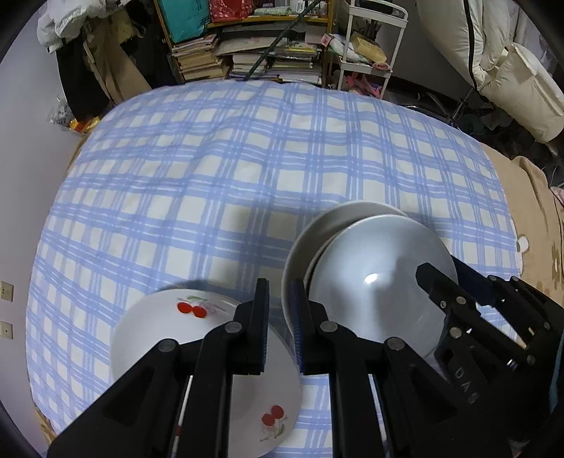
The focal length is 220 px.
Quick one: depth of the surface at x=187, y=246? 211 millimetres
Quick one: depth of the blue checked cloth at x=247, y=159? 248 millimetres
Quick one: depth of the bigger cream bowl at x=317, y=229? 152 millimetres
Quick one: depth of the grey bowl at x=374, y=282? 145 millimetres
Quick one: depth of the surface at x=356, y=328? 138 millimetres
Quick one: depth of the surface at x=213, y=353? 59 millimetres
Under 400 millimetres from the camera, the surface at x=465, y=237? yes
Estimate depth: the surface at x=121, y=277. 202 millimetres
